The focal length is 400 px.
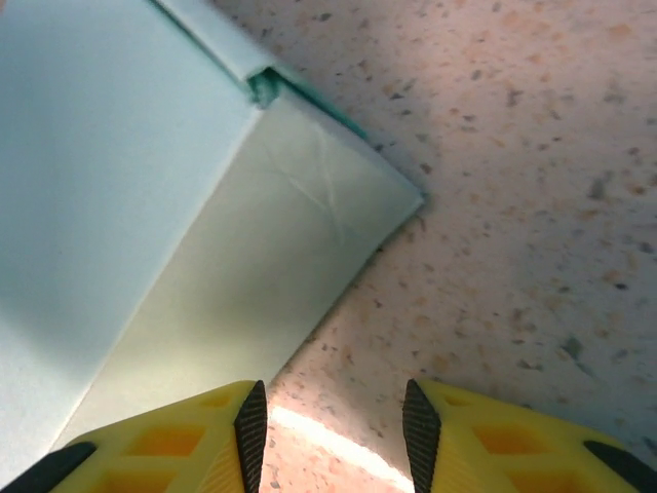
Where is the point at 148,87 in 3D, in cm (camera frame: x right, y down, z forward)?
(-3.6, -3.2, 7.9)

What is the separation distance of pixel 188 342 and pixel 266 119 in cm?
5.4

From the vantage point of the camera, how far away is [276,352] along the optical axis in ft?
0.353

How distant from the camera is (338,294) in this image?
0.340 feet

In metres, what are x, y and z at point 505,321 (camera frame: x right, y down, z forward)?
(0.037, 0.015, 0.085)

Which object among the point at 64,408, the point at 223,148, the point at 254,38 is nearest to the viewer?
the point at 223,148

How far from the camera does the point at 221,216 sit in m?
0.076

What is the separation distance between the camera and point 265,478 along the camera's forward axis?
11.6 cm

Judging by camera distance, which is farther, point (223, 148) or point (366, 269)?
point (366, 269)

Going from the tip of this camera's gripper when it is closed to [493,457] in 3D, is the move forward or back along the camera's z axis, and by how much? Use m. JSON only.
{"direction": "back", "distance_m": 0.035}

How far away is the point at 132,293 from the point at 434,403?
64 mm

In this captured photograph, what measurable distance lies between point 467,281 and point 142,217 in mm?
70

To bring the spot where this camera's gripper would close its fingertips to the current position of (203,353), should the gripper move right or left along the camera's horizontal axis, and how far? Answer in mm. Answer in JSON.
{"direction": "left", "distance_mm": 32}

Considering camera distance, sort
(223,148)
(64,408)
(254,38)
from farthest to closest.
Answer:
1. (254,38)
2. (64,408)
3. (223,148)

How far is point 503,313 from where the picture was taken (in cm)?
8.5

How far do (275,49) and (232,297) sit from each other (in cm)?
7.5

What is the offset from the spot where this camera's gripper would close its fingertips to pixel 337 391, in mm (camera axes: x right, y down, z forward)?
(0, 2, 12)

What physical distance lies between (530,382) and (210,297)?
0.069 metres

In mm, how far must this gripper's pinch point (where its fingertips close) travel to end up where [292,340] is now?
21

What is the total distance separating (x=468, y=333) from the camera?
89 millimetres

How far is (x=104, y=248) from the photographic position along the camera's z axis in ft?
0.279

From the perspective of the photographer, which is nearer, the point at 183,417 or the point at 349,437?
the point at 183,417

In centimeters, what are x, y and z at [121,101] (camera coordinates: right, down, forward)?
(-4.3, -3.1, 8.3)

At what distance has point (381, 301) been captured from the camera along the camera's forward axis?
0.326ft

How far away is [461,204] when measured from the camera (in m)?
0.090

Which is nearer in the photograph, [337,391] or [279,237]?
[279,237]
